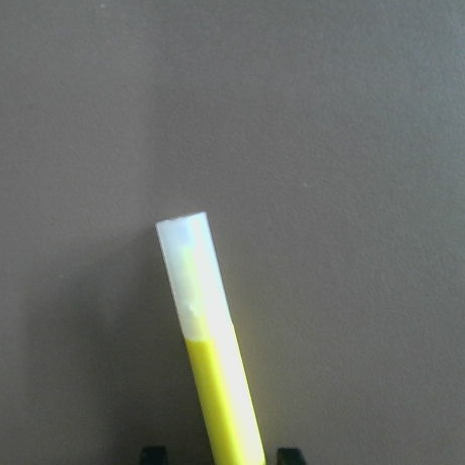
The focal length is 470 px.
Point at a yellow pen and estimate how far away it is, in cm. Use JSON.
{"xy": [213, 363], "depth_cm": 13.3}
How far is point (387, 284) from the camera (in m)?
0.148
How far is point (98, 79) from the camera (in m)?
0.145
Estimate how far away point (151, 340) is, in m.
0.149
